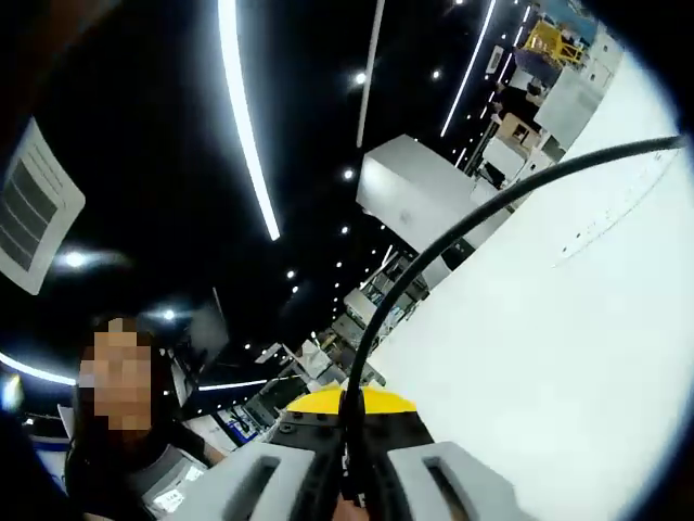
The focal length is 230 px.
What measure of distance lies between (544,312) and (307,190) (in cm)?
323.9

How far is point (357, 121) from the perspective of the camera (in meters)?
2.74

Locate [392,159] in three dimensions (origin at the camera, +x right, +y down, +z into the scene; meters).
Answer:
(0.570, -1.607, 2.798)

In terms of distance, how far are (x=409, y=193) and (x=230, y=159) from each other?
2.17m

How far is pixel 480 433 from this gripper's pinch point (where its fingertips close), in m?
0.15

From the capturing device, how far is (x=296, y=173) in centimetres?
271.7

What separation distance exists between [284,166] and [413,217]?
1817 millimetres

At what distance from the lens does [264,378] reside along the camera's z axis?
4.21 meters

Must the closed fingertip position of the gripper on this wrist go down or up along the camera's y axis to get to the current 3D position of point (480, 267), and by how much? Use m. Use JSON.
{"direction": "up", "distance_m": 0.088}

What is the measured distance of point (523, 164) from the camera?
4.916 ft

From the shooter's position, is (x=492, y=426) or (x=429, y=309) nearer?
(x=492, y=426)

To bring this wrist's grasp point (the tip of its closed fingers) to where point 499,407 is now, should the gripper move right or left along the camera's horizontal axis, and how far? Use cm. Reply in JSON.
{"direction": "right", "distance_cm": 13.6}

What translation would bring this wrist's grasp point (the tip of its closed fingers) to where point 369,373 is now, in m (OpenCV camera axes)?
(0.046, 0.235, 0.515)

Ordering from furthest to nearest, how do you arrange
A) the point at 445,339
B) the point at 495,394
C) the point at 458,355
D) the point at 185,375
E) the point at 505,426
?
the point at 185,375
the point at 445,339
the point at 458,355
the point at 495,394
the point at 505,426

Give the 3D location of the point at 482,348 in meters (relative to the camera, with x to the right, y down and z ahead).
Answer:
(0.203, 0.111, 0.300)

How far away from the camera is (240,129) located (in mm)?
1319

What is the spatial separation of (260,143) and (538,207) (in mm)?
2511

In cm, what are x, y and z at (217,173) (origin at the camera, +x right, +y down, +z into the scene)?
(-136.4, -106.7, 189.5)

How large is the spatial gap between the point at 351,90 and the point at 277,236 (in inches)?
85.01

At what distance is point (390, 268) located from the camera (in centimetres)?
453.6

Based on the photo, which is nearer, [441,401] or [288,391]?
[441,401]

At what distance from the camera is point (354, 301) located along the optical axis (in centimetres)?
464.8

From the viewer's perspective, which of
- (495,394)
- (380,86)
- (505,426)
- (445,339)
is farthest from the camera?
(380,86)

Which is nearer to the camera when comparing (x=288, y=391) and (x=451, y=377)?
(x=451, y=377)

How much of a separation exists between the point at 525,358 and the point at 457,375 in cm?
14.3

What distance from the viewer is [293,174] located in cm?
268.7

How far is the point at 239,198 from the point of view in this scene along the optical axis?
232.3 cm
